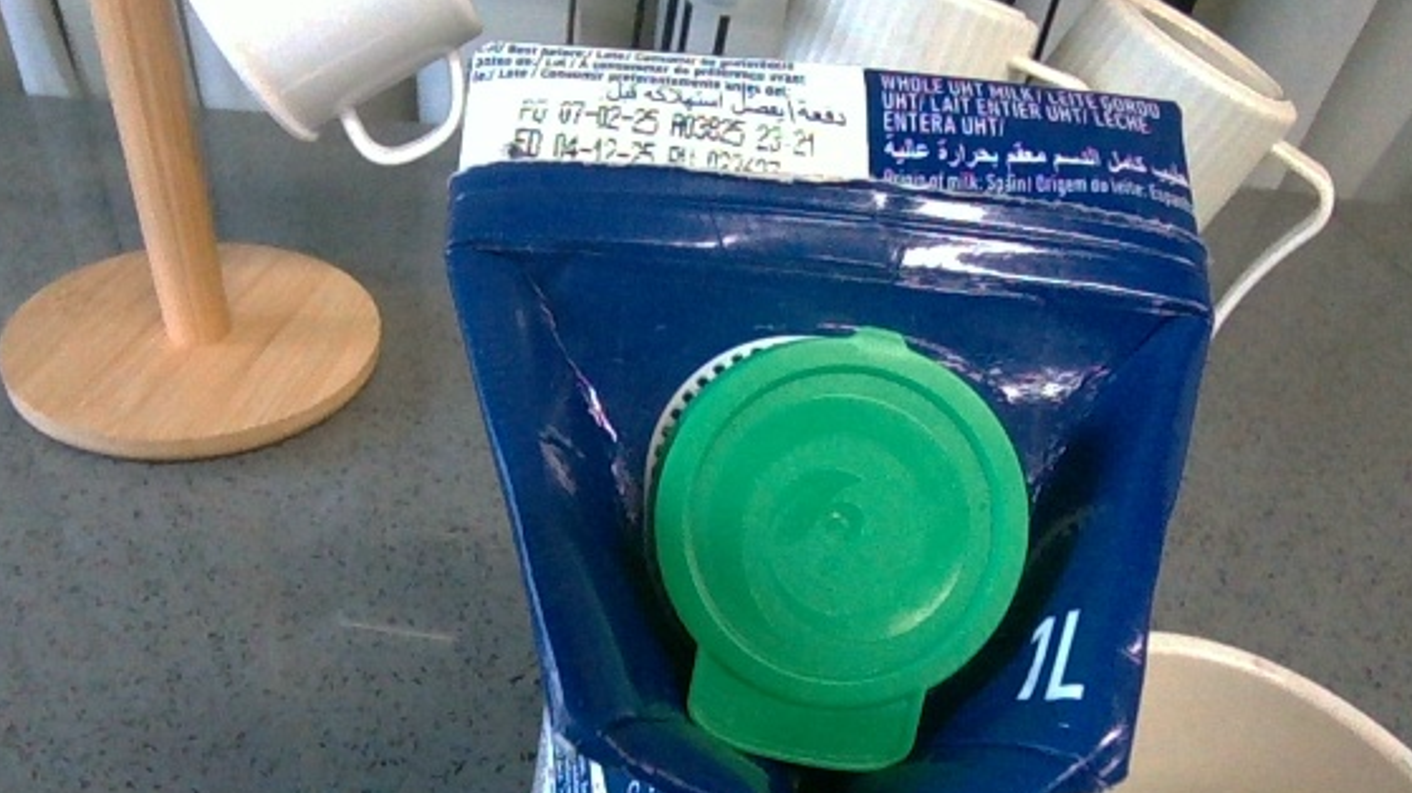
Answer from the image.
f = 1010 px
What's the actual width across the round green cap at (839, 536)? I'd put it at 2.9 cm.
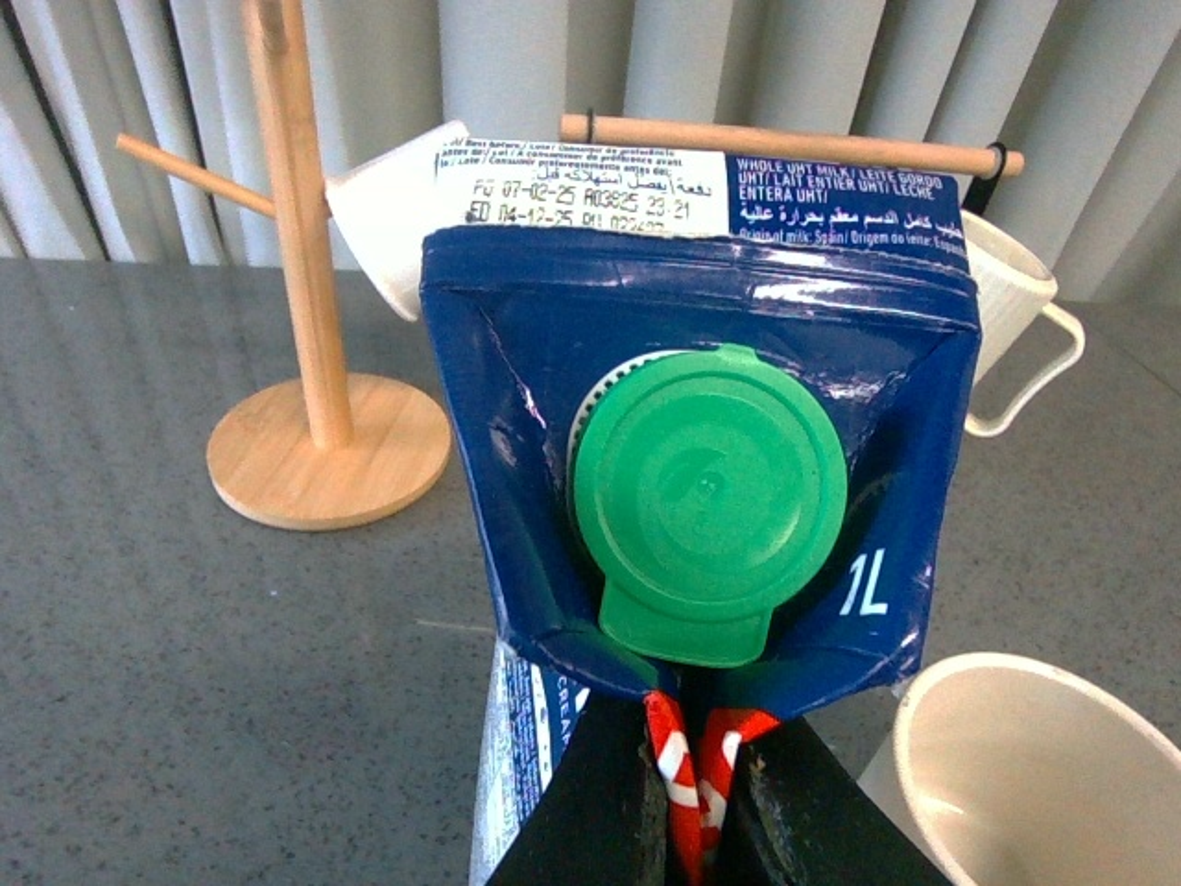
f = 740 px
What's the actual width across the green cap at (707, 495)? I'd put it at 2.8 cm.
